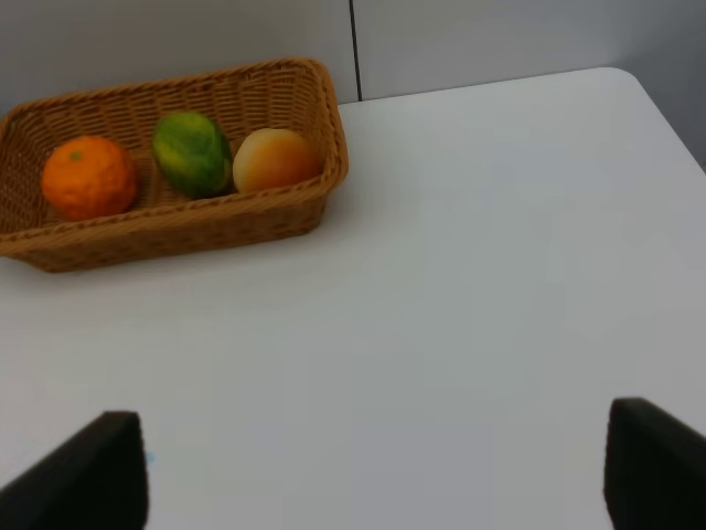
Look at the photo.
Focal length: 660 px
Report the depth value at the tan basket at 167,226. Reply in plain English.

The tan basket at 167,226 sits about 49.6 centimeters away.

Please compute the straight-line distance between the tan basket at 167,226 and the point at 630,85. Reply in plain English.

Close to 46.7 centimeters.

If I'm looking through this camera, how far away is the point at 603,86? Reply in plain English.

66.5 centimeters or so.

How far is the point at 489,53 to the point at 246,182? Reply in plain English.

29.9 centimeters

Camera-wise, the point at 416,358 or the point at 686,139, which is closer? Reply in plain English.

The point at 416,358.

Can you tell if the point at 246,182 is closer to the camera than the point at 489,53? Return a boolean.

True

